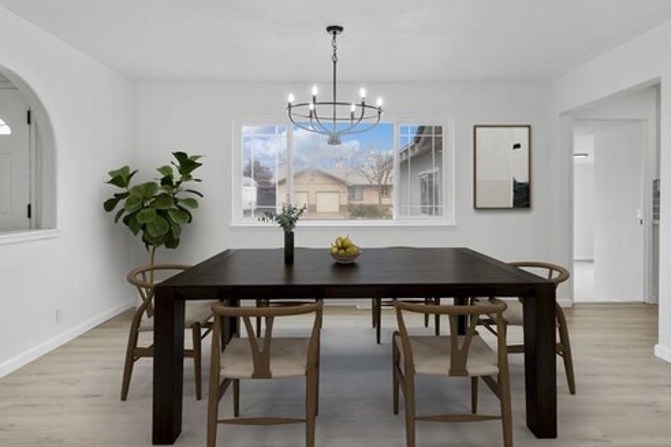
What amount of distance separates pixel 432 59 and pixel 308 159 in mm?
1896

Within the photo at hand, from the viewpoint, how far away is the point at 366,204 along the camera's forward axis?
18.7 ft

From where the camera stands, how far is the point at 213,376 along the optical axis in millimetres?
2207

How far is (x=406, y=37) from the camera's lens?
3.84 meters

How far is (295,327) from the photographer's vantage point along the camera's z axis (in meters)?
4.73

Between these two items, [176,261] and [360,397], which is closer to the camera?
[360,397]

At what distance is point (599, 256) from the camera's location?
6253 millimetres

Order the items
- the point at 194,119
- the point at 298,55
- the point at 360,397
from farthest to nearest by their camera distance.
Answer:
the point at 194,119 > the point at 298,55 > the point at 360,397

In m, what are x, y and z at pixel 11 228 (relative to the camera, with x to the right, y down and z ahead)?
(-2.68, 0.04, 3.98)

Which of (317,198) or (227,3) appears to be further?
(317,198)

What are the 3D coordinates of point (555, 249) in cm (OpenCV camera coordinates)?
(252, 29, 542)

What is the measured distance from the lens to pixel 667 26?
350 centimetres

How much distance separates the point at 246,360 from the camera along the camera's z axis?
92.5 inches

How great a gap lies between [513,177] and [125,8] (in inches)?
168

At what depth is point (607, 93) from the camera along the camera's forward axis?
4322 millimetres

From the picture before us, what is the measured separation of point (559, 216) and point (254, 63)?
12.2ft

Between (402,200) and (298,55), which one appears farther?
(402,200)

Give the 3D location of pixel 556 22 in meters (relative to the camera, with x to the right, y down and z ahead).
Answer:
(1.69, -1.53, 3.52)

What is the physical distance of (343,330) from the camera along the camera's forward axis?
4.53m

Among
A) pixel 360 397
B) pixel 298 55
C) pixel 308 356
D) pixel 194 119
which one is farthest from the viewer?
pixel 194 119

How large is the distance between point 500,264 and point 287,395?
163 cm

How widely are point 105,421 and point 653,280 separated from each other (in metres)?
5.79

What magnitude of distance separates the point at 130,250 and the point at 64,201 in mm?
1382
